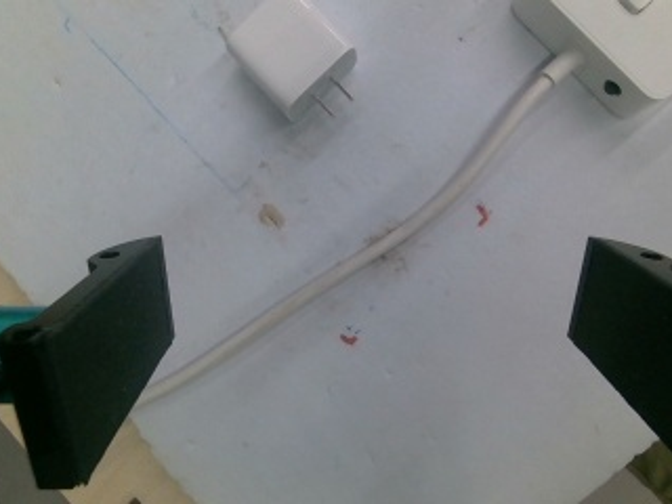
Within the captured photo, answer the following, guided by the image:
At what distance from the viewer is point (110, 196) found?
25.9cm

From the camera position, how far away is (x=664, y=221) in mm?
229

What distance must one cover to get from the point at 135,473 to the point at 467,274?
0.22m

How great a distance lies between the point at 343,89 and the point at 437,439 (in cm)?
19.1

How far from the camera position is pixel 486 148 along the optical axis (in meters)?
0.23

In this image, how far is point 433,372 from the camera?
0.24 metres

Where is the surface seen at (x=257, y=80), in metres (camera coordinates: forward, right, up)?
(0.228, -0.040, 0.087)

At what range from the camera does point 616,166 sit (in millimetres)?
231

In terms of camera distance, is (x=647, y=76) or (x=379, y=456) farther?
(x=379, y=456)

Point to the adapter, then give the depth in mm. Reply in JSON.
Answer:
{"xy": [295, 55], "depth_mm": 221}

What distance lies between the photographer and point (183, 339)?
0.834 ft

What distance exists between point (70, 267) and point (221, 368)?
4.25 inches

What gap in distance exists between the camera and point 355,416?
0.803ft

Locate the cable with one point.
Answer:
(389, 242)

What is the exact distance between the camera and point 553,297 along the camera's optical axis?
0.769 ft

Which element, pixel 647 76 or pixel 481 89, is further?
pixel 481 89

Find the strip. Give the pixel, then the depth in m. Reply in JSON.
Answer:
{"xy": [641, 40], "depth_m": 0.203}

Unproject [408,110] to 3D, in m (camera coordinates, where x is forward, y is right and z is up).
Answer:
(0.241, 0.038, 0.075)

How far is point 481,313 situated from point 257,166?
0.472 feet

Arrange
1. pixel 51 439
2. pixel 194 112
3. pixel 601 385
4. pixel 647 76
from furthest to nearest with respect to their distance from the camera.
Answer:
pixel 194 112 > pixel 601 385 > pixel 647 76 > pixel 51 439
